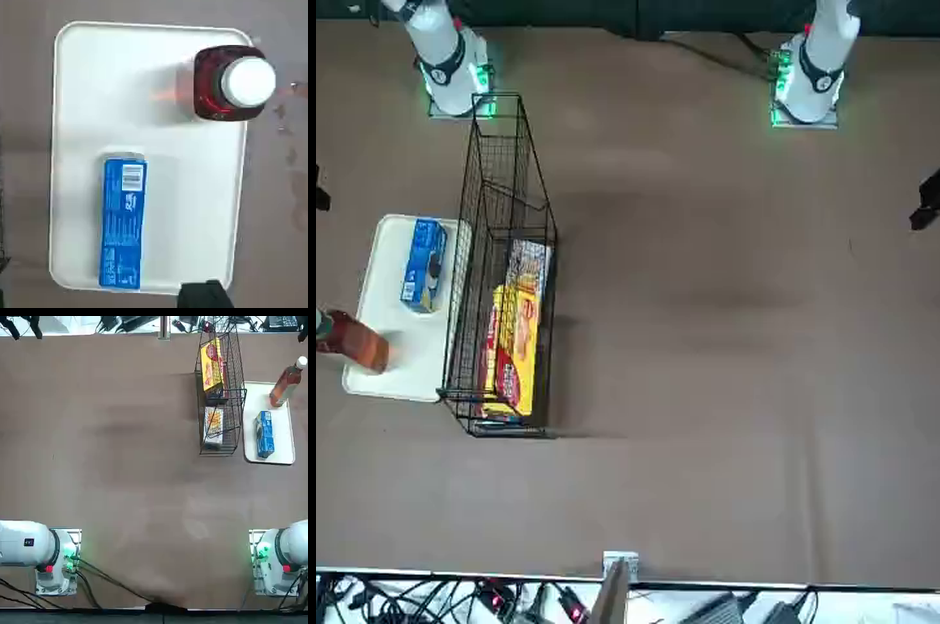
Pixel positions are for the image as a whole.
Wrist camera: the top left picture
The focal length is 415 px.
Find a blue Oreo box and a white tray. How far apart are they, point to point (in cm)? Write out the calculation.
Blue Oreo box: pixel (122, 219), depth: about 53.5 cm
White tray: pixel (184, 199), depth: about 59.2 cm
Gap in the image plane: about 9.2 cm
Depth gap = 59.2 - 53.5 = 5.7 cm
Total distance = sqrt(gap in the image plane^2 + depth gap^2) = sqrt(9.2^2 + 5.7^2) = 10.8 cm
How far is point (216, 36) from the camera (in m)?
0.556
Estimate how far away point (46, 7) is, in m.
0.557
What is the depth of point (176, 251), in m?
0.605
